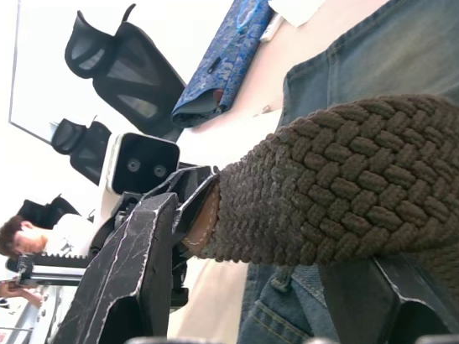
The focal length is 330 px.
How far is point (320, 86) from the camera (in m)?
0.372
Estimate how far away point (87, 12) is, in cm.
105.9
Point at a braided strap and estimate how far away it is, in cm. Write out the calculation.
Pixel: (366, 178)
Edges: (325, 111), (344, 259)
Apparent size = sqrt((344 - 325)**2 + (259 - 111)**2) = 149 px
Actual size ~ 3.1 cm
Depth = focal length * actual size / apparent size = 330 * 3.1 / 149 = 6.9 cm
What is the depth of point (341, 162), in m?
0.068
